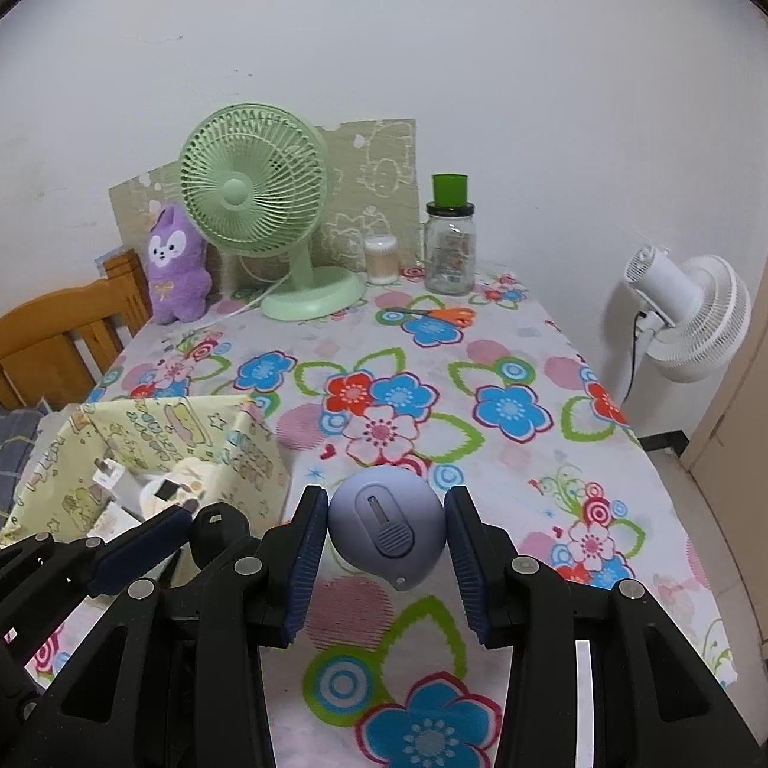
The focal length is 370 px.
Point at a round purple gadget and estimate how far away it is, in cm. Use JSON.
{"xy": [386, 516], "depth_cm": 11.3}
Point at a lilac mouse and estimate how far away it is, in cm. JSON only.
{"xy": [179, 281], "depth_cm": 52.3}
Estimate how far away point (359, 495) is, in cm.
11.9
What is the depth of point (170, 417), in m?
0.248
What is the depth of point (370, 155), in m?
0.511
